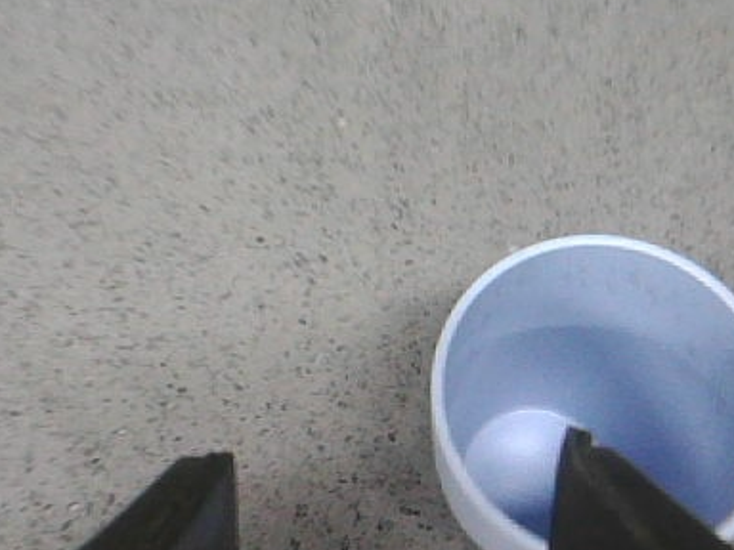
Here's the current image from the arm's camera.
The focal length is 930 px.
Please report the distance between the lens and point column 71, row 214. Give it in centimeters. Format: JSON Answer: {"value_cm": 34.9}
Point column 144, row 275 — depth (centimeters)? Format: JSON Answer: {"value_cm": 33.8}
I want to know how far point column 243, row 2 is from the camera. Give it in centimeters. Format: JSON Answer: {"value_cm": 38.8}
Could you check if point column 570, row 270 is closer to the camera than 14 cm? Format: JSON Answer: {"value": false}
What's the z-distance of point column 302, row 83 from the camera (centimeters)? Format: JSON Answer: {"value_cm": 37.2}
Give me the range from the camera to point column 83, row 254. Give it in centimeters. Format: JSON Answer: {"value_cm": 34.2}
Point column 320, row 172 to point column 71, row 214, how far (centimeters)? Format: JSON Answer: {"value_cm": 9.2}
Now find how far point column 243, row 2 is from point column 144, row 275. Give it in centimeters. Format: JSON Answer: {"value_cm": 12.6}
